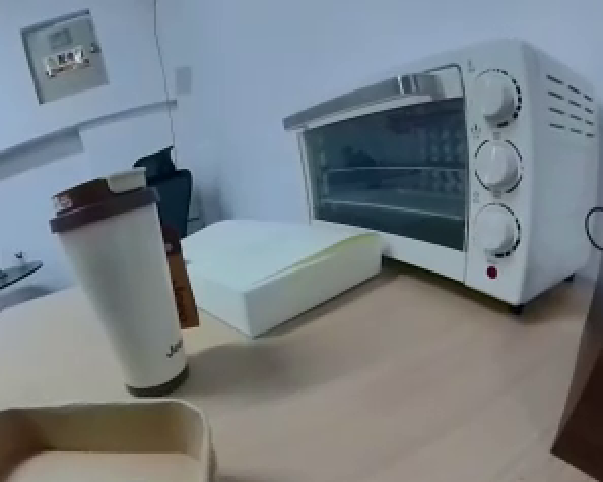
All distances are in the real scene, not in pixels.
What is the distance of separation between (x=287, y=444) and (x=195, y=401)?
0.09m

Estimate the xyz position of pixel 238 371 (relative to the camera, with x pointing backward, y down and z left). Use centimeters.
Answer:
(-26.6, 11.9, 5.3)

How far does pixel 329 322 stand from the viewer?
35.4 centimetres

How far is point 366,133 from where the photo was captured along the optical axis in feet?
1.54

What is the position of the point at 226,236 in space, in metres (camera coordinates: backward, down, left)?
(-0.530, -0.010, 0.126)

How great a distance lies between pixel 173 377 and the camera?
0.764ft

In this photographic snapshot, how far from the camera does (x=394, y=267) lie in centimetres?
51.0

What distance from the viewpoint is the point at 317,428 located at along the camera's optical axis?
0.652 feet

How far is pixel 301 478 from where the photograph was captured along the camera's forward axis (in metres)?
0.16

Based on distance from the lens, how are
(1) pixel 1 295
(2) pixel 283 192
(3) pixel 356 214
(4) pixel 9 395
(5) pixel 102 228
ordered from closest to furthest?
(5) pixel 102 228, (4) pixel 9 395, (3) pixel 356 214, (2) pixel 283 192, (1) pixel 1 295

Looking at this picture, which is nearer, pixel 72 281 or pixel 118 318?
pixel 118 318

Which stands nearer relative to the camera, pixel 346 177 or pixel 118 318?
pixel 118 318

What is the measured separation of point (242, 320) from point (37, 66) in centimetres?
236.0

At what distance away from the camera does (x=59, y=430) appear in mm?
115

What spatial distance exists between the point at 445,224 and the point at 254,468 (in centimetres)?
34.8

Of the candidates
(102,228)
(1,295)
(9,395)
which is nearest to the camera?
(102,228)

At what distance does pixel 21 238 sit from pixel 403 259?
2293mm

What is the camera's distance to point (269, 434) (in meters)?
0.19

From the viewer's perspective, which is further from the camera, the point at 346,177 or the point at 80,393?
the point at 346,177

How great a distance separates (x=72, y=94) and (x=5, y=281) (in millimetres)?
1321

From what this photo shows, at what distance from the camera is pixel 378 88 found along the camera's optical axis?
0.40 meters

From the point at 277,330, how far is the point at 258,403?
0.12 meters

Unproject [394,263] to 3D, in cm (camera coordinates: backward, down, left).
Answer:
(-52.5, 3.2, -14.9)
